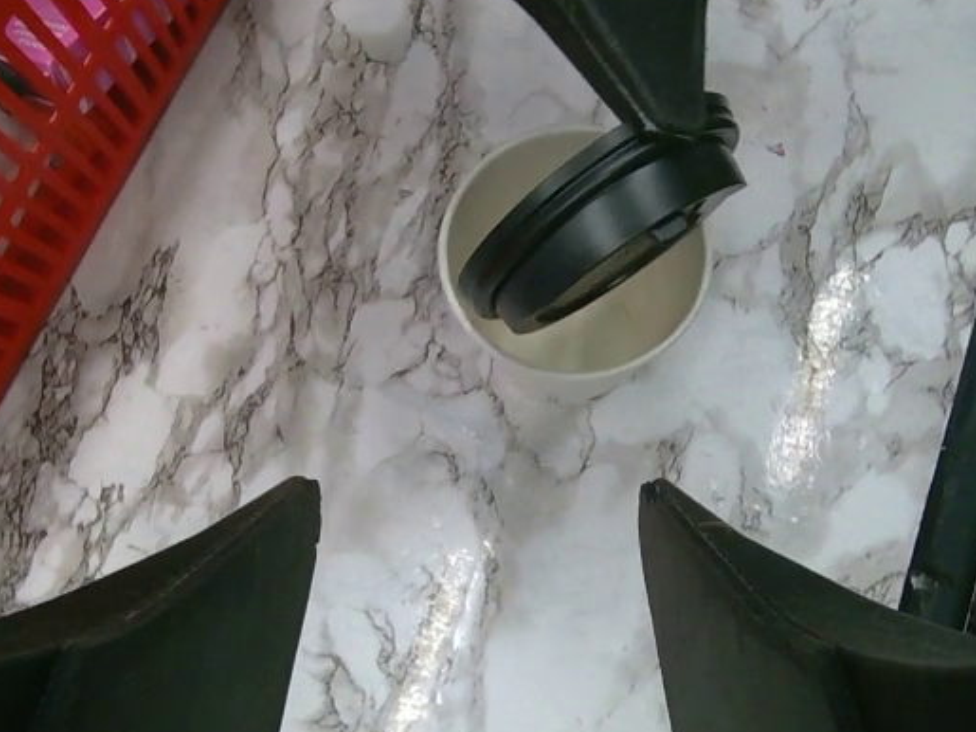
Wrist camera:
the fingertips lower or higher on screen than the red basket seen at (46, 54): Lower
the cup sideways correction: Right 1.4in
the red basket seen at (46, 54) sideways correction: Left 7.1in
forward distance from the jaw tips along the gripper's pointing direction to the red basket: 8.6in
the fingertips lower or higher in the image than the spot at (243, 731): Higher
